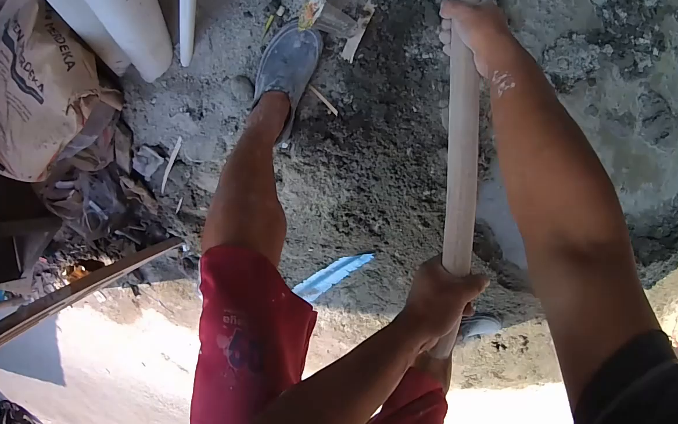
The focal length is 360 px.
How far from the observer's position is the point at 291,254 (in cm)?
108.5

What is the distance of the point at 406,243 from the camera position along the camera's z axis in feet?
3.08

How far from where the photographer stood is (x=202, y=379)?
375 mm

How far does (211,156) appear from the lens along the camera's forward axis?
77.0cm

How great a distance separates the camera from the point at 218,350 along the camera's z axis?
1.223ft

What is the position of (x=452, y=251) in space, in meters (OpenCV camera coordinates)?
(0.129, 0.044, 0.395)

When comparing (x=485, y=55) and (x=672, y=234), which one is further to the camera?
(x=672, y=234)

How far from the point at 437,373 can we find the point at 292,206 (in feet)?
1.90

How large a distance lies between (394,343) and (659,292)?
4.199 ft

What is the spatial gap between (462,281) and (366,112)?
489 millimetres

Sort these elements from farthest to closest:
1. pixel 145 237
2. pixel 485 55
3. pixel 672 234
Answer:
pixel 145 237 → pixel 672 234 → pixel 485 55

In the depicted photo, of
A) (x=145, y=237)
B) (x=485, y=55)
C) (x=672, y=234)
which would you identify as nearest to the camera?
(x=485, y=55)

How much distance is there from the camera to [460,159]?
1.293 feet

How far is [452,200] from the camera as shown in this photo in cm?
39.7

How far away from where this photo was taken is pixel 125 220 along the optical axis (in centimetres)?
105.1

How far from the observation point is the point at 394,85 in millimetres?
746

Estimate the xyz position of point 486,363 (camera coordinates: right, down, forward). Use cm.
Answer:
(59.2, 60.6, 126.8)

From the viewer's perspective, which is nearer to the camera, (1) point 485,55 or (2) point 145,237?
(1) point 485,55

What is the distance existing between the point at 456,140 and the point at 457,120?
2.5cm

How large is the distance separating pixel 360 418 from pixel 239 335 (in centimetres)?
16.1

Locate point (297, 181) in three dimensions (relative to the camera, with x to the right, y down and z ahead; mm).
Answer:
(-99, -72, 846)

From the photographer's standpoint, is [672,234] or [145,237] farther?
[145,237]

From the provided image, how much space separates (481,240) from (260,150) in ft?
1.72
